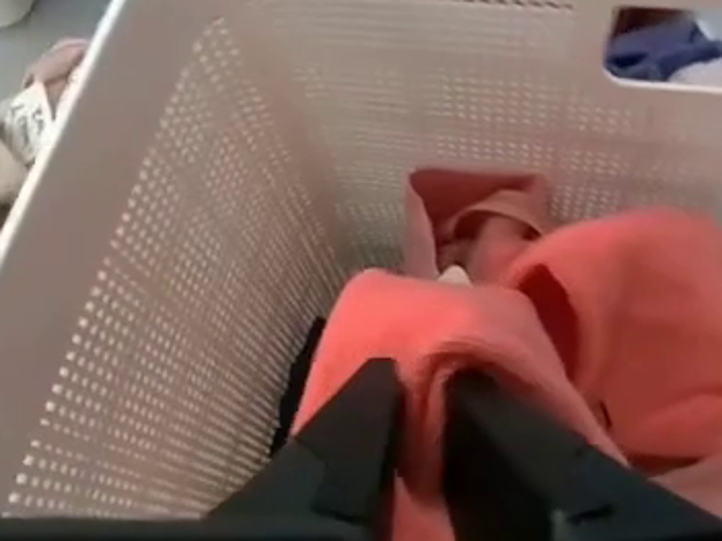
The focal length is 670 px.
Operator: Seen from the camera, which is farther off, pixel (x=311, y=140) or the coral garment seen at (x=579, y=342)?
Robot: pixel (x=311, y=140)
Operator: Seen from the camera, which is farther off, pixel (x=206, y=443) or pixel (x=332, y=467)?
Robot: pixel (x=206, y=443)
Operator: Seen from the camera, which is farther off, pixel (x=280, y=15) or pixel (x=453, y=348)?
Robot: pixel (x=280, y=15)
